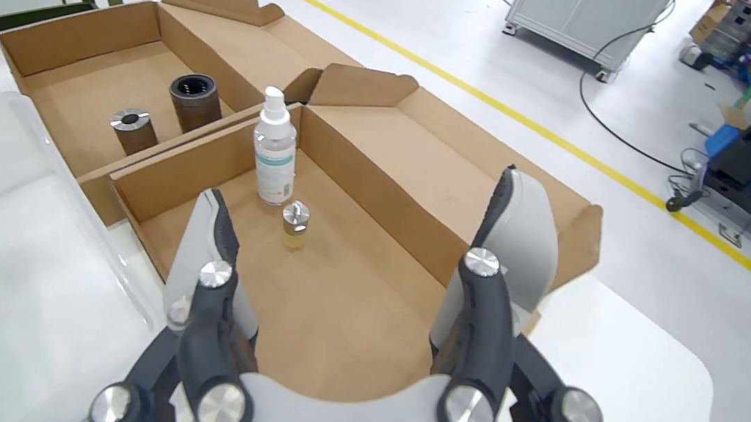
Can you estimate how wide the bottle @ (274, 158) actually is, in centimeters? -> 4 cm
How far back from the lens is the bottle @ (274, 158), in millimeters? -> 318 mm
